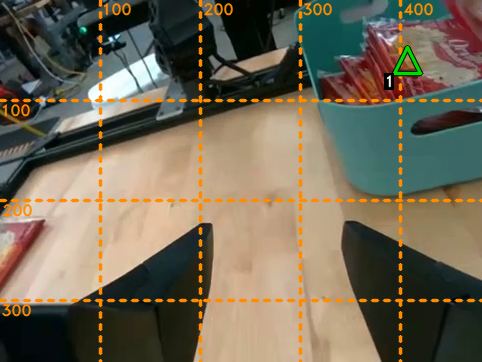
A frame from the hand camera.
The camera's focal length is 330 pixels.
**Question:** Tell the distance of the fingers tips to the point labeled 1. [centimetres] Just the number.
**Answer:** 26.4

